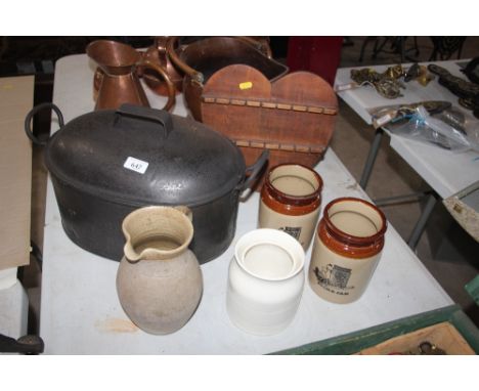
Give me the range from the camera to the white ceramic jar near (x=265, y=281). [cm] about 93.6 cm
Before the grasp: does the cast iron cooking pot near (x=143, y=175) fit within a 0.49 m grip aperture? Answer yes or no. yes
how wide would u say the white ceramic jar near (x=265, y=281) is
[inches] about 4.7 in
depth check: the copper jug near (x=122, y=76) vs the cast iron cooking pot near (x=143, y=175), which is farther the copper jug
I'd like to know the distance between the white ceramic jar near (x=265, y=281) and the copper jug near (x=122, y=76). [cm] about 58.8 cm
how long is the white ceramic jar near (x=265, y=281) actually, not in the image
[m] about 0.170 m
